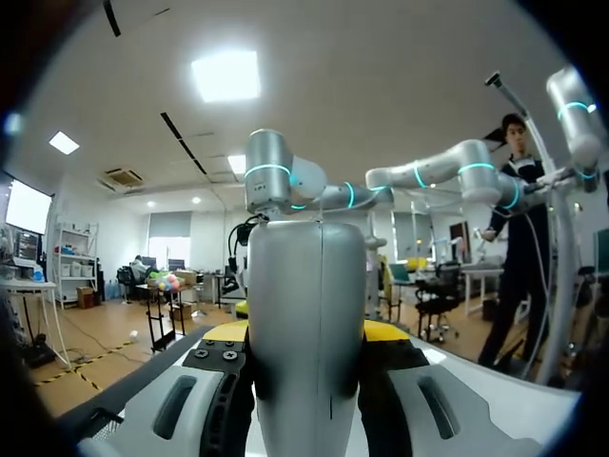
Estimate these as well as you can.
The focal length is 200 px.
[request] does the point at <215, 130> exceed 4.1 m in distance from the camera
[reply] No
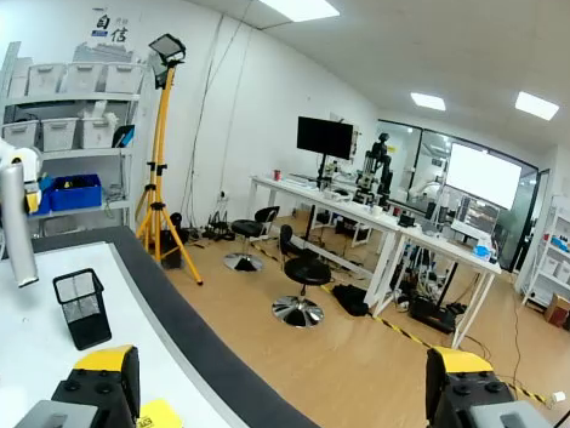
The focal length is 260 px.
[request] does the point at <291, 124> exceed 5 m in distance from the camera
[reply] No
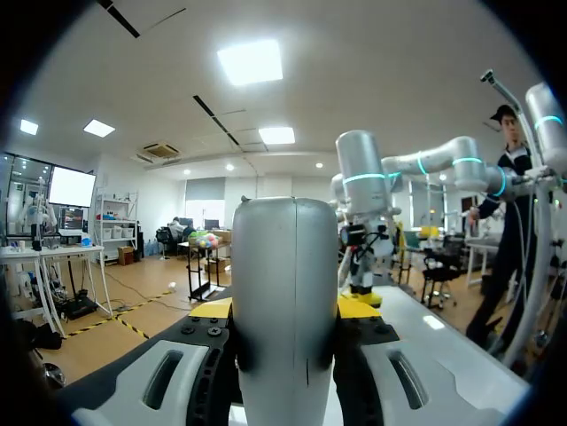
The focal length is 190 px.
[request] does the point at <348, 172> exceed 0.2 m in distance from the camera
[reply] Yes
